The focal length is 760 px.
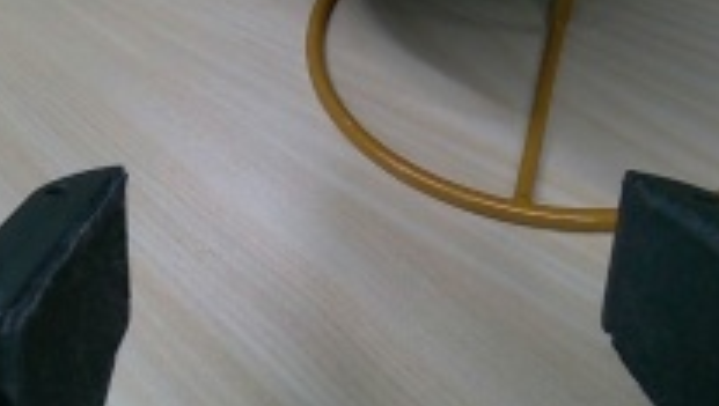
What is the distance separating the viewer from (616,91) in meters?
0.225

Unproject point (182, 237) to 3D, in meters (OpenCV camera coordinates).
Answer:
(-0.048, 0.009, 0.201)

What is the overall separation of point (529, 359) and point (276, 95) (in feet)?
0.361

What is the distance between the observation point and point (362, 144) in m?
0.215

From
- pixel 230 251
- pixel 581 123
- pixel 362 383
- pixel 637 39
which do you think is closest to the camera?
pixel 362 383

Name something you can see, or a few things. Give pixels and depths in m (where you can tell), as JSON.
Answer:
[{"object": "upright post", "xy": [564, 5], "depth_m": 0.235}, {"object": "ring", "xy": [533, 213]}]

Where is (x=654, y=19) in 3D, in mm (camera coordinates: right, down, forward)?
(93, -58, 244)

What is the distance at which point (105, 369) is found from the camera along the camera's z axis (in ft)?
0.288

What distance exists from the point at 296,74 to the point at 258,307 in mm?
84

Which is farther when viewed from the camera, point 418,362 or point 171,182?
point 171,182

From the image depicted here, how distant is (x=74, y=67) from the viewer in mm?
248

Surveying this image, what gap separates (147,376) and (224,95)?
0.095m

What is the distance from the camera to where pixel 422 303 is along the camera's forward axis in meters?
0.185

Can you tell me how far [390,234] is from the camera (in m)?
0.198

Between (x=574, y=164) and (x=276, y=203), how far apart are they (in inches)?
3.19

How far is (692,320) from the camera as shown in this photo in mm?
87

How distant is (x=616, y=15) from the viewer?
24.6 centimetres
